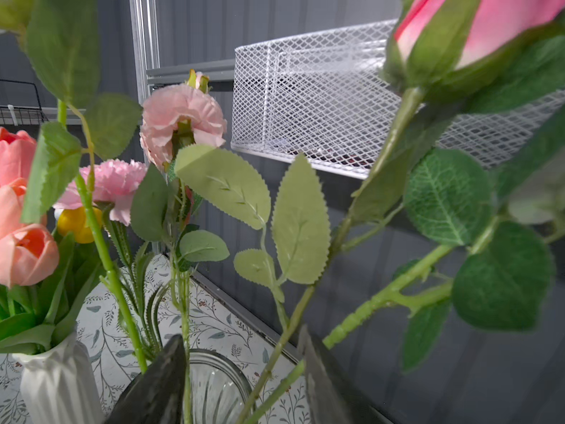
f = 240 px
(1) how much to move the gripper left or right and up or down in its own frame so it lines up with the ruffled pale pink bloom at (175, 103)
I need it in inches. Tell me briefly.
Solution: You'd move 2.4 inches left and 2.9 inches up.
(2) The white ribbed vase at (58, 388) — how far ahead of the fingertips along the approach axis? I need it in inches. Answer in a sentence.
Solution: The forward offset of the white ribbed vase at (58, 388) from the gripper's fingertips along the tool axis is 3.0 inches.
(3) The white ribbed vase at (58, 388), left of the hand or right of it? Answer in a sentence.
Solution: Compared with the jaws, the white ribbed vase at (58, 388) is off to the left.
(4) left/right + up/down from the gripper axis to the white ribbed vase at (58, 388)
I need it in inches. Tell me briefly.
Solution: Move 7.5 inches left and 6.7 inches down.
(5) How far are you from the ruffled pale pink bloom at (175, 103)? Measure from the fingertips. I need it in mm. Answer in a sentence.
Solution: The ruffled pale pink bloom at (175, 103) lies roughly 177 millimeters from the fingertips.
